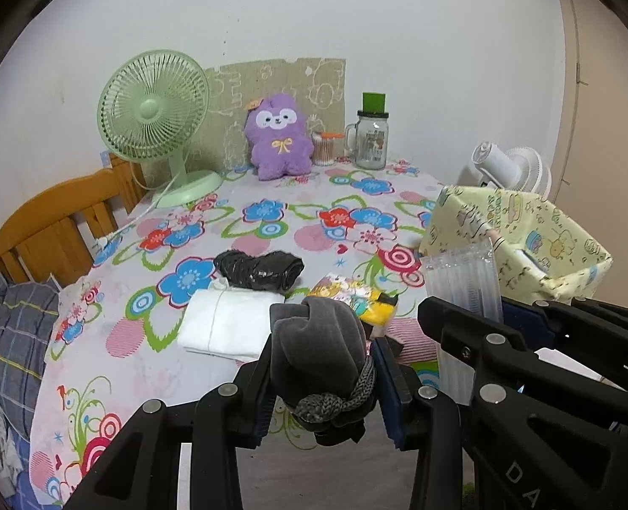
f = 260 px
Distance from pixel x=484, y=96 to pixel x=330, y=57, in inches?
Approximately 21.6 in.
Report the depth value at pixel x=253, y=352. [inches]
Approximately 7.8 in.
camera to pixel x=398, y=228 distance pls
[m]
Approximately 0.366 m.
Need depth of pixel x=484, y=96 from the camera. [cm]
Approximately 62.8 cm.
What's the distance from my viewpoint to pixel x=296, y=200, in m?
Approximately 0.450 m.
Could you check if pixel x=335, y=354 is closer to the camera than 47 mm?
No.
